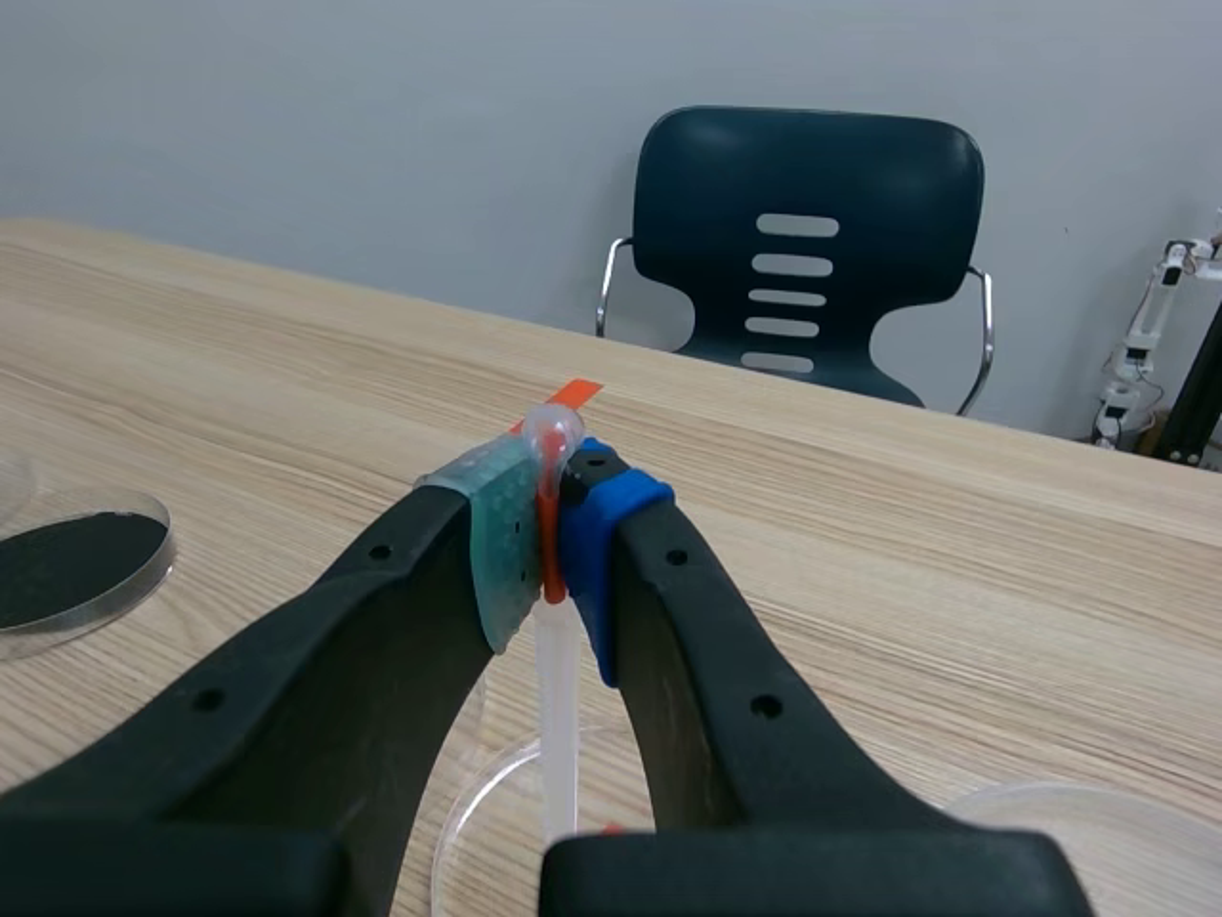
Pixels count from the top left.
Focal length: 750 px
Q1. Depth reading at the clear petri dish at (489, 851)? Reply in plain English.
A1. It's roughly 20.6 cm from the lens.

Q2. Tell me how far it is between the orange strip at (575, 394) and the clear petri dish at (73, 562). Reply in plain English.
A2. They're about 25.2 cm apart.

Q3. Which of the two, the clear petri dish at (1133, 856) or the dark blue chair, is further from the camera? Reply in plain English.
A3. The dark blue chair is deeper.

